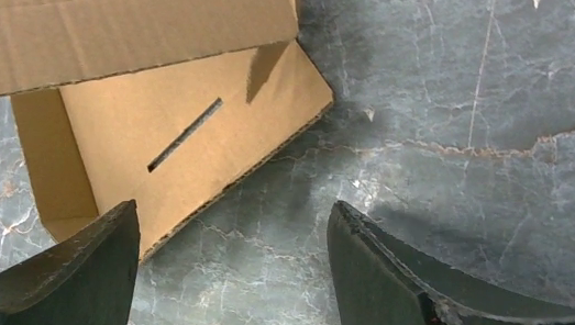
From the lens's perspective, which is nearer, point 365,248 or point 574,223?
point 365,248

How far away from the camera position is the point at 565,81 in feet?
0.452

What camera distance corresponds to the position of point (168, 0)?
14.0 cm

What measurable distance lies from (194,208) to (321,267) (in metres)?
0.060

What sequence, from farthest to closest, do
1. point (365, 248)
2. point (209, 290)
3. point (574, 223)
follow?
1. point (209, 290)
2. point (574, 223)
3. point (365, 248)

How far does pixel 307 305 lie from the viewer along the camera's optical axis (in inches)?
6.68

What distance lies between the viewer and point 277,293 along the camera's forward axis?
177mm

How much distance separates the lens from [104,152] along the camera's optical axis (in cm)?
23.7

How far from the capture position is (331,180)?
17.1 cm

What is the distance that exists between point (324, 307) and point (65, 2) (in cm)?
12.7

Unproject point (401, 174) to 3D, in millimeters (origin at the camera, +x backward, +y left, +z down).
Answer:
(-158, -36, 4)

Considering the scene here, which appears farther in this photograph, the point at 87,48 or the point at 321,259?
the point at 321,259

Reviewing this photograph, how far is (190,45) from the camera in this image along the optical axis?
0.135 metres

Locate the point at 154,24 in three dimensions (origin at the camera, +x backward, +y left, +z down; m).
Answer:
(-0.133, 0.039, -0.040)

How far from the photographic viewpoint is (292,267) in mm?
174

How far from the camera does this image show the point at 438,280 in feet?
0.288

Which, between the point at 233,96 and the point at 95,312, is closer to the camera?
the point at 95,312

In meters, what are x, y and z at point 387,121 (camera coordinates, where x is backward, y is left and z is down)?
(-0.163, -0.033, -0.014)

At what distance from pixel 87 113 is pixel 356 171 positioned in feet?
0.520

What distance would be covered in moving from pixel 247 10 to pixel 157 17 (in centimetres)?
3.0

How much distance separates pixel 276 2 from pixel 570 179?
9.9 cm

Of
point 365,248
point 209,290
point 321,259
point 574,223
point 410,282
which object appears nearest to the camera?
point 410,282

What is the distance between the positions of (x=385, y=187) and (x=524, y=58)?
0.181 ft
